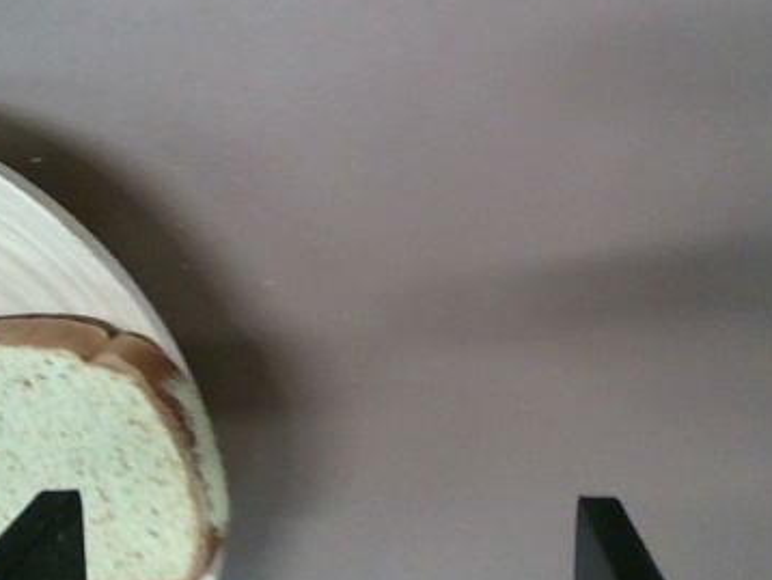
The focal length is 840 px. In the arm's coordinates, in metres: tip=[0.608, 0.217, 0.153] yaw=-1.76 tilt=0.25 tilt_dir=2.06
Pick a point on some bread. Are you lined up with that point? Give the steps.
Bread: pixel (29, 402)
Going straight down, the gripper lands at: (440, 261)
Offset right in the image ≈ -0.147 m
Offset up in the image ≈ -0.049 m
Image right, in the arm's axes = (cos(yaw), sin(yaw)) = (cos(-1.76), sin(-1.76)) = (-0.188, -0.982)
Image up, in the arm's axes = (-sin(yaw), cos(yaw)) = (0.982, -0.188)
Move = offset right · image right + offset up · image up = -0.147 · (-0.188, -0.982) + (-0.049) · (0.982, -0.188) = (-0.020, 0.154) m
Goal = tip + move = (0.608, 0.217) + (-0.020, 0.154) = (0.588, 0.371) m
Distance to move = √((-0.020)² + 0.154²) = 0.155 m
Lined up (within 0.02 m)? 0.155 ≥ 0.02, so no
